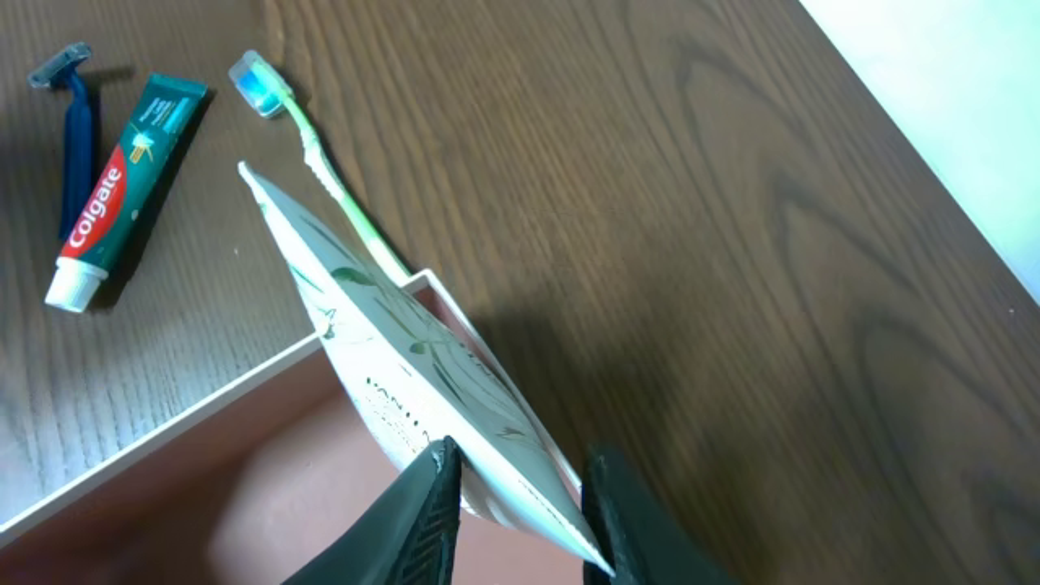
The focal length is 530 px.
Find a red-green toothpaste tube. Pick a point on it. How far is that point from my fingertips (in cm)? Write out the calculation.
Where the fingertips would meet: pixel (514, 483), depth ~ 9.5 cm
Red-green toothpaste tube: pixel (171, 98), depth ~ 30.7 cm
Forward = object depth - fingertip depth = 30.7 - 9.5 = 21.2 cm
Right of the fingertips ~ -20.2 cm
Down from the fingertips ~ -14.7 cm
Total distance = sqrt(forward**2 + right**2 + down**2) = sqrt(21.2**2 + (-20.2)**2 + (-14.7)**2) = 32.8 cm
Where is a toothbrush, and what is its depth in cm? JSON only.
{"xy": [265, 90], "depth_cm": 30.8}
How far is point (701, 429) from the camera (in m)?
0.28
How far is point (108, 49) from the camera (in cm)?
32.3
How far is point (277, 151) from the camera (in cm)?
31.0
